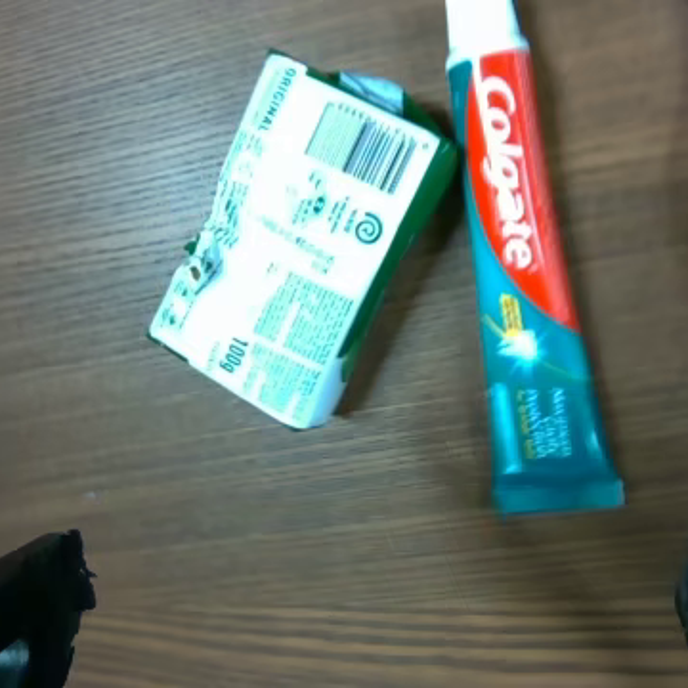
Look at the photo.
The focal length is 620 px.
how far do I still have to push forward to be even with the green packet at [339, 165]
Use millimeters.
89
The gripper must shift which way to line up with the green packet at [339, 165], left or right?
left
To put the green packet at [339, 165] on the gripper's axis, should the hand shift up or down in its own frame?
up
